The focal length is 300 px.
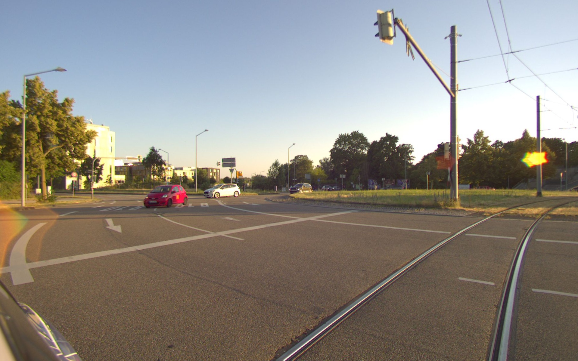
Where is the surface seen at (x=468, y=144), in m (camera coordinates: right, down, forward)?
(40.29, -7.35, 65.62)

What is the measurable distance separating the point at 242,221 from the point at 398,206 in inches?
334

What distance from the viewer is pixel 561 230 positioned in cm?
775

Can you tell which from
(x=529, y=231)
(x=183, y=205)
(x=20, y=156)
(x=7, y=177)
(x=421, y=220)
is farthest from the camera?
(x=7, y=177)

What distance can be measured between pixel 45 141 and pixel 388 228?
106 ft

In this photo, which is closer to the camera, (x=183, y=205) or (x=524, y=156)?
(x=183, y=205)

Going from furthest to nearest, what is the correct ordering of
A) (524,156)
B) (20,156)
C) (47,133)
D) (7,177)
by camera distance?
(524,156) → (7,177) → (47,133) → (20,156)

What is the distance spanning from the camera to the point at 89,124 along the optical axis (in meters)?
30.2

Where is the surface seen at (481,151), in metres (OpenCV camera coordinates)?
(43.25, -6.07, 65.91)

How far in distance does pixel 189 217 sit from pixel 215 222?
95.4 inches

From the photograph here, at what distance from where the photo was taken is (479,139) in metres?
64.9

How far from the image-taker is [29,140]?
24923mm

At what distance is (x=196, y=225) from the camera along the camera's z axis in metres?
10.0

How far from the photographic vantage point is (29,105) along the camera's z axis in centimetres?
2550

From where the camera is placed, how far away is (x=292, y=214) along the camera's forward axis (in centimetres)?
1301

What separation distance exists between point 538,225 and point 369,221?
4.66 m

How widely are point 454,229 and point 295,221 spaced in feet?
16.0

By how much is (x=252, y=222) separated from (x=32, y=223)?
8.62 metres

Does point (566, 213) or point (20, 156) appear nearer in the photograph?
point (566, 213)

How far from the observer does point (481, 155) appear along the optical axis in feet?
204

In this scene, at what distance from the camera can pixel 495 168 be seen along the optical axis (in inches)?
2488

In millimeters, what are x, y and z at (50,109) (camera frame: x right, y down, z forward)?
(-19380, -5676, 24842)

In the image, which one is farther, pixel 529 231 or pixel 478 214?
pixel 478 214
